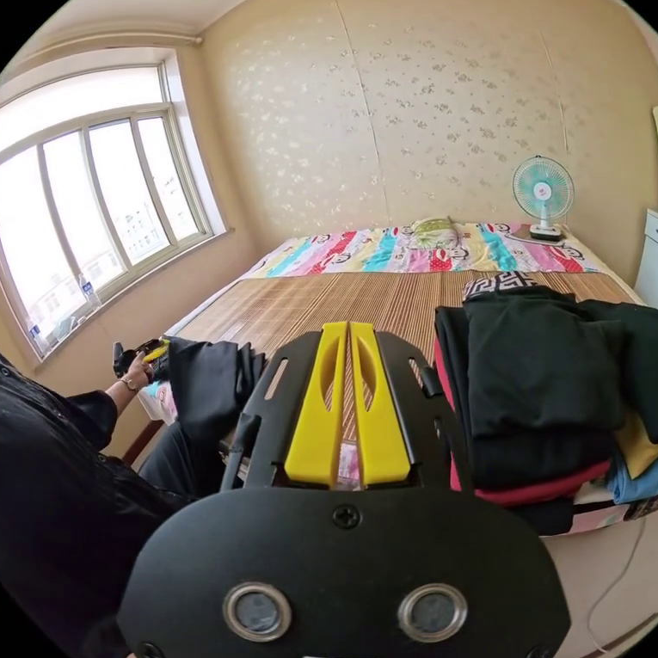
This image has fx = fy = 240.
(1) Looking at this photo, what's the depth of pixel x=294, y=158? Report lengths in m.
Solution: approx. 1.59 metres
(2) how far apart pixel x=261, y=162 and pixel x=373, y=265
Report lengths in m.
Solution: approx. 1.43 metres
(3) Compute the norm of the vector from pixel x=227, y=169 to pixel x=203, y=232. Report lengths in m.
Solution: approx. 0.62 metres
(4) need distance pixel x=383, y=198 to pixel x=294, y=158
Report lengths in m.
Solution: approx. 0.77 metres
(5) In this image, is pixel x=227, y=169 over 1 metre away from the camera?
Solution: yes
